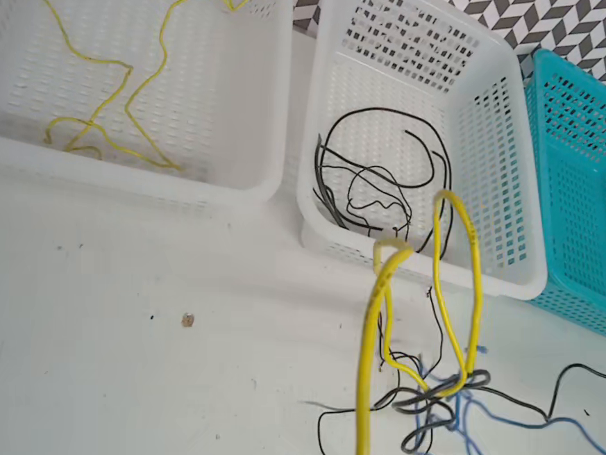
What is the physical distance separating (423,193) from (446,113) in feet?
0.442

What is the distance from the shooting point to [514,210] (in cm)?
49.0

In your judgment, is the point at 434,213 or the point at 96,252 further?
the point at 434,213

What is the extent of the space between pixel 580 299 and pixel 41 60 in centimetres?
60.1

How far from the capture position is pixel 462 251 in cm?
55.6

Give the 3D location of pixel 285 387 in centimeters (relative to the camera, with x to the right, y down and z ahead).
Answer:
(-1.3, 13.9, 42.8)

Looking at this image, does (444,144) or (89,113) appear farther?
(444,144)

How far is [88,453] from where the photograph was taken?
349 millimetres

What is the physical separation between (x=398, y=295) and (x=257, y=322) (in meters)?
0.165

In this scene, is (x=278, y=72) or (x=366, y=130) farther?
(x=366, y=130)

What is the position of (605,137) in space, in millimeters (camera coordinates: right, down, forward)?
(480, -133, 697)

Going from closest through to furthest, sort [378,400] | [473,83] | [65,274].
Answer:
[65,274] < [378,400] < [473,83]

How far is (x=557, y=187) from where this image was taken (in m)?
0.695

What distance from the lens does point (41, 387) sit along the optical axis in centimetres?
36.0

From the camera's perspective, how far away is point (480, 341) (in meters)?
0.533

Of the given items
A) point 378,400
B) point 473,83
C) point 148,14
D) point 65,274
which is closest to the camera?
point 65,274

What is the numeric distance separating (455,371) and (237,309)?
9.79 inches

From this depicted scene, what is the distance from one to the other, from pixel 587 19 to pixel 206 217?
1.802 feet

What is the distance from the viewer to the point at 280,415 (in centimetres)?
41.5

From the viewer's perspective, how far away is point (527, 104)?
59.2 centimetres

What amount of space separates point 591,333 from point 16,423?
65.6 centimetres

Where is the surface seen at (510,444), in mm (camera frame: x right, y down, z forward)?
(229, 223, 489)

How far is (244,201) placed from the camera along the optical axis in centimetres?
38.0
